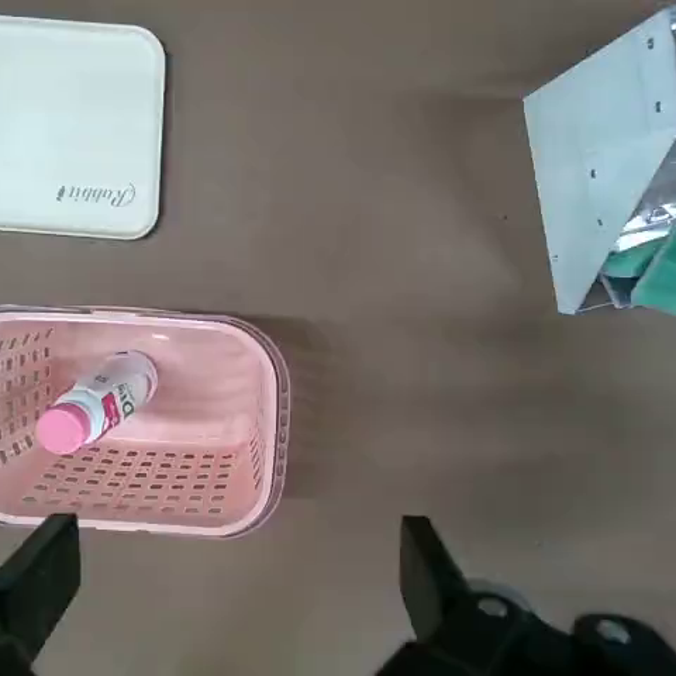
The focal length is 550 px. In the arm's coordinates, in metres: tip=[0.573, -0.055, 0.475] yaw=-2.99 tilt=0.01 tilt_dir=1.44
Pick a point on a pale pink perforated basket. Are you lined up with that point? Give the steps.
Pale pink perforated basket: pixel (199, 486)
Spot straight below the gripper: (270, 355)
Gap right in the picture ≈ -0.076 m
Gap up in the picture ≈ -0.149 m
Picture right, in the arm's axes = (cos(yaw), sin(yaw)) = (cos(-2.99), sin(-2.99)) = (-0.989, -0.151)
Picture up, in the arm's axes = (-sin(yaw), cos(yaw)) = (0.151, -0.989)
Move = gap right × picture right + gap up × picture up = -0.076 × (-0.989, -0.151) + (-0.149) × (0.151, -0.989) = (0.053, 0.159) m
Goal = tip + move = (0.573, -0.055) + (0.053, 0.159) = (0.626, 0.104) m
Distance to move = √(0.053² + 0.159²) = 0.168 m
Lined up (within 0.02 m)? 0.168 ≥ 0.02, so no
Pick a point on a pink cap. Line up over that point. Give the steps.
Pink cap: pixel (64, 430)
Spot straight below the gripper: (270, 355)
Gap right in the picture ≈ -0.164 m
Gap up in the picture ≈ -0.055 m
Picture right, in the arm's axes = (cos(yaw), sin(yaw)) = (cos(-2.99), sin(-2.99)) = (-0.989, -0.151)
Picture up, in the arm's axes = (-sin(yaw), cos(yaw)) = (0.151, -0.989)
Move = gap right × picture right + gap up × picture up = -0.164 × (-0.989, -0.151) + (-0.055) × (0.151, -0.989) = (0.154, 0.079) m
Goal = tip + move = (0.573, -0.055) + (0.154, 0.079) = (0.727, 0.024) m
Distance to move = √(0.154² + 0.079²) = 0.173 m
Already lined up (within 0.02 m)? 0.173 ≥ 0.02, so no
